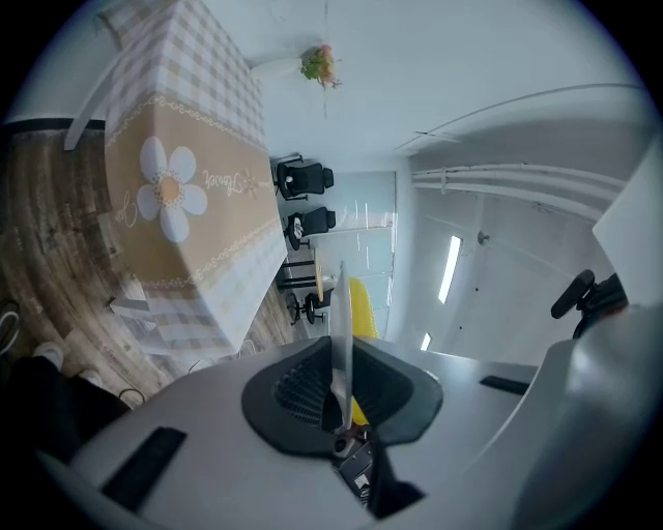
what depth is the spot at <390, 126> at
Use m. Answer: 1.19m
what depth is the spot at <468, 324> at
Use m. Answer: 2.71m
what depth is the spot at <397, 178> at
Use m. Answer: 2.68m
what depth is the spot at <415, 129> at
Use m. Answer: 1.22m
what depth is the spot at <371, 138> at
Use m. Answer: 1.53m
what depth is the spot at <383, 142> at
Use m. Answer: 1.68m
Let me check the distance from the spot at <468, 324> to the spot at <415, 129>. Use m. Answer: 3.81m
Give the depth of the spot at <409, 284> relative to the camera. Use m. Answer: 3.69m
